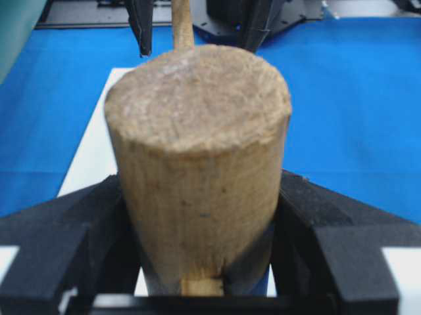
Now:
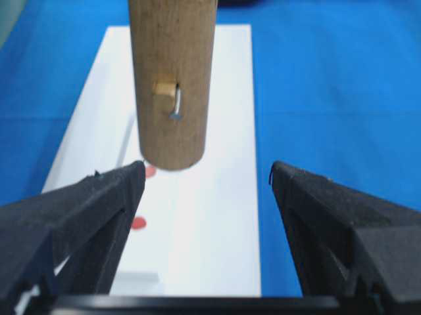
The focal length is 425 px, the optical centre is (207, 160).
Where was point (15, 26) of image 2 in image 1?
[14, 67]
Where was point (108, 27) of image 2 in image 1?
[112, 70]
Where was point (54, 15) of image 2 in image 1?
[55, 55]
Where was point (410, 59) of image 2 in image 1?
out of view
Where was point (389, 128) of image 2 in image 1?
out of view
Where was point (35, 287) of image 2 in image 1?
on the gripper
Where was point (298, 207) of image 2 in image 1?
on the gripper
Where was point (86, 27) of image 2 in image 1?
[89, 69]
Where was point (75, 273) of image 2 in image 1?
on the gripper
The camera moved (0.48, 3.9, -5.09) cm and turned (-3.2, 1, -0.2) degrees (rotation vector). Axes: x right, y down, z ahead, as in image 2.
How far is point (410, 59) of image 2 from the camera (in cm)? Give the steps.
Match in image 1: out of view, so can't triangulate
Estimated depth ≈ 58.8 cm
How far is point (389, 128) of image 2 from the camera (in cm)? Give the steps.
Match in image 1: out of view, so can't triangulate
Estimated depth ≈ 49.9 cm
